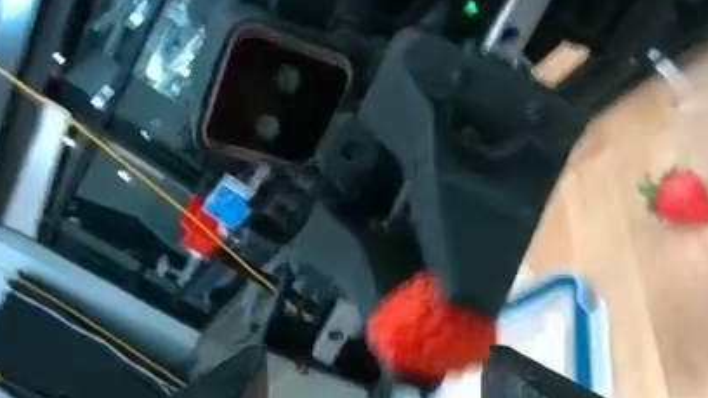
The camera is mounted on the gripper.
Would an arrow drawn from the gripper pointing toward the blue-rimmed lid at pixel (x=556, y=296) aim to the left or right?
Right
Splitting the image down the middle, would the right piece hold less or more of the blue-rimmed lid than the left piece?
More
